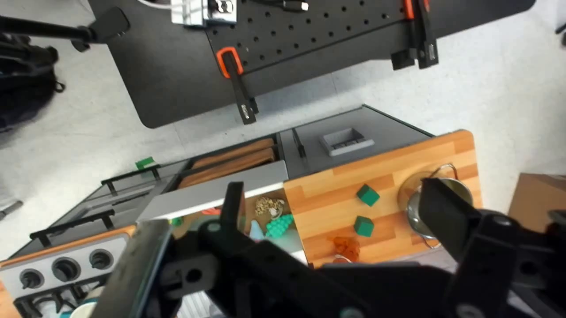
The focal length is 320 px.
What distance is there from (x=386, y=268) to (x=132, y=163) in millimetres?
1253

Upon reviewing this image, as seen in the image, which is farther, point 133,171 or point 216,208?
point 133,171

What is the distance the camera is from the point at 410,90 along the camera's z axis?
1.11 metres

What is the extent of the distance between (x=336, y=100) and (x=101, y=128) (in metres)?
0.84

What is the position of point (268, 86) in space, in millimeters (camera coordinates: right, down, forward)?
(-21, -106, 474)

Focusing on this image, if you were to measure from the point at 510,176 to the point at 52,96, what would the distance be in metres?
1.65

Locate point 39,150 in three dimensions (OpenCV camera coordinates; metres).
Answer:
(-0.884, -0.032, 1.180)

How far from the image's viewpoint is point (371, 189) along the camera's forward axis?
0.66 meters

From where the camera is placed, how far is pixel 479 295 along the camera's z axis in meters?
0.07

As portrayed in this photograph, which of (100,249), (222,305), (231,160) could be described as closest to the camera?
(222,305)

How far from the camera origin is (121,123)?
1.16 meters

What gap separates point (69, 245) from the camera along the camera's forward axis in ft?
2.28

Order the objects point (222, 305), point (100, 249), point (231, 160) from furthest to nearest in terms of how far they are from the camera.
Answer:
point (231, 160) → point (100, 249) → point (222, 305)

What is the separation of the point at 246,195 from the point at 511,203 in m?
1.07

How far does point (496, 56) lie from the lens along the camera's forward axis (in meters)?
1.07

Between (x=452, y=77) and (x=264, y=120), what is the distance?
655mm

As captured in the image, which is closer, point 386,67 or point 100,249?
point 100,249

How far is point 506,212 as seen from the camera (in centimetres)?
122.3

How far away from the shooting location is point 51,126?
115.7 cm

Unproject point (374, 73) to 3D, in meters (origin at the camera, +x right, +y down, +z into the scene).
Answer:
(0.312, -0.291, 1.101)

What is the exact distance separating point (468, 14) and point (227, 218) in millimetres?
475

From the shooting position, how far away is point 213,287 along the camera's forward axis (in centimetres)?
11.4

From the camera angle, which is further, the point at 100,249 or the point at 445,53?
the point at 445,53
